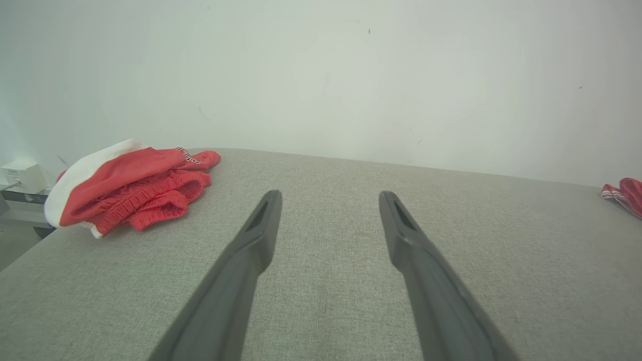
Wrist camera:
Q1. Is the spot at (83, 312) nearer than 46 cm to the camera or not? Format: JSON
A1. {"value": true}

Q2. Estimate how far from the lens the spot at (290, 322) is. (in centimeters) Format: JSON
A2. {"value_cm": 19.9}

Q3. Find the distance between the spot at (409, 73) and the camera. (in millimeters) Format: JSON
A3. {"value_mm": 579}

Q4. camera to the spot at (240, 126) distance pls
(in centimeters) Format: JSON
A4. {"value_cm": 64.7}

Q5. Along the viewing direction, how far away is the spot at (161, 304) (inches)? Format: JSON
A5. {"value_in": 8.0}

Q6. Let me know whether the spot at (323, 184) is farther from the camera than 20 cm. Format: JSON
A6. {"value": true}

